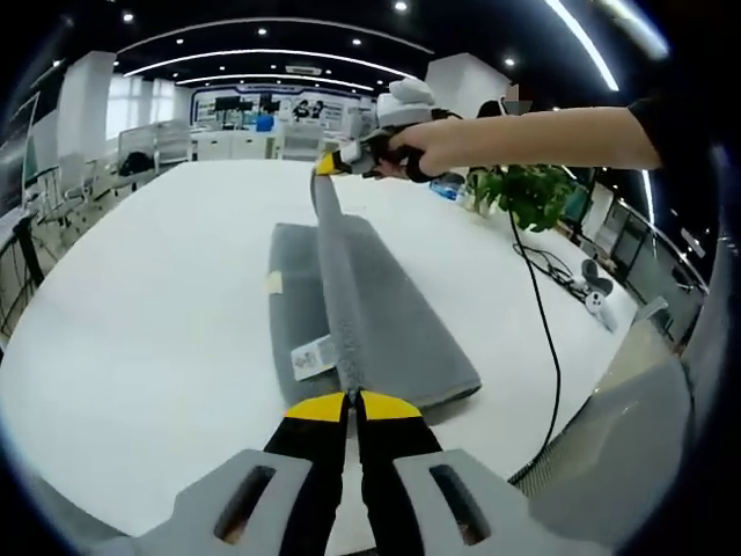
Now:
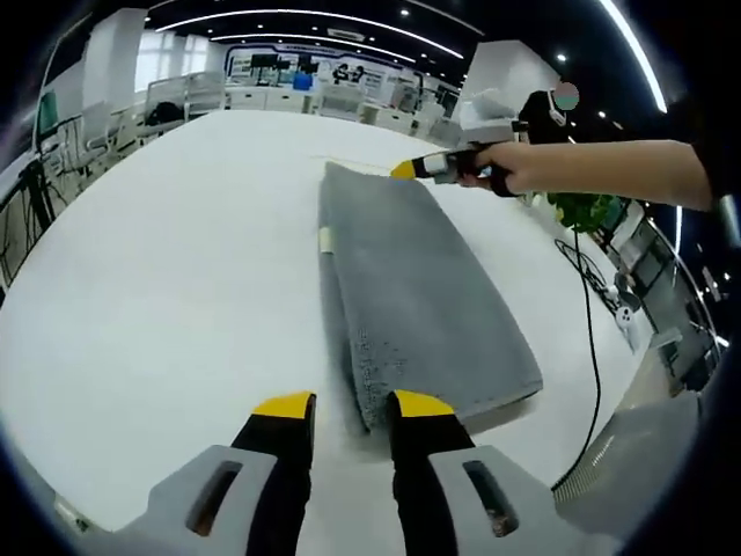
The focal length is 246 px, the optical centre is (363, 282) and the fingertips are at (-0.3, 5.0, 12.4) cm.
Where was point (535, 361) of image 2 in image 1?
[471, 365]
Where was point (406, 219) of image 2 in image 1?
[345, 255]
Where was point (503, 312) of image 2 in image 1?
[436, 326]
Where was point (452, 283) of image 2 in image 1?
[382, 305]
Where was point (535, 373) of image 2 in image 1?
[469, 375]
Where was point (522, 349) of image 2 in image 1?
[456, 356]
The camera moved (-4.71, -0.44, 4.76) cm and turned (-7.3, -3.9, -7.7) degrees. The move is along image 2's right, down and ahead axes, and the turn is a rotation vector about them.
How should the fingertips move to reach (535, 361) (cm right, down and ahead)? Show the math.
Same point in image 1: (471, 365)
Lens distortion: too large to triangulate
Depth ≈ 16.7 cm
Right of the camera ≈ 14.9 cm
Down from the camera ≈ 6.9 cm
Offset = (right, down, depth) − fingertips = (14.9, 6.9, 16.7) − (-0.3, 5.0, 12.4) = (15.2, 1.9, 4.3) cm
Would the fingertips close on that exact spot? no
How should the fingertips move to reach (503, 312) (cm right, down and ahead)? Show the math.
Same point in image 1: (436, 326)
Lens distortion: too large to triangulate
Depth ≈ 20.5 cm
Right of the camera ≈ 13.2 cm
Down from the camera ≈ 2.8 cm
Offset = (right, down, depth) − fingertips = (13.2, 2.8, 20.5) − (-0.3, 5.0, 12.4) = (13.5, -2.2, 8.1) cm
Would the fingertips close on that exact spot? no
